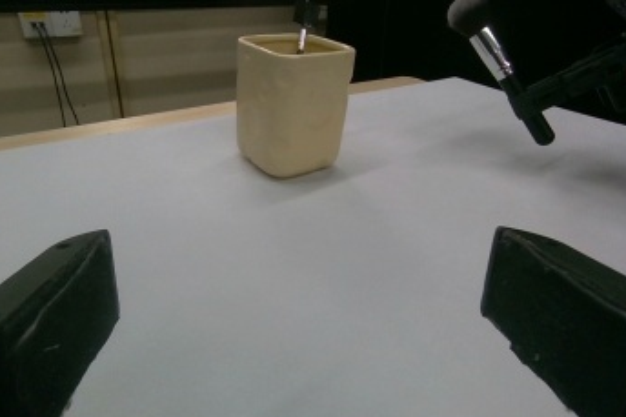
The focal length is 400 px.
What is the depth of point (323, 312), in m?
0.23
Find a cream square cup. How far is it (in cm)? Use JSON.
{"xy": [290, 86], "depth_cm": 30.6}
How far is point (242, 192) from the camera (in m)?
0.34
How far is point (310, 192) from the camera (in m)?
0.34
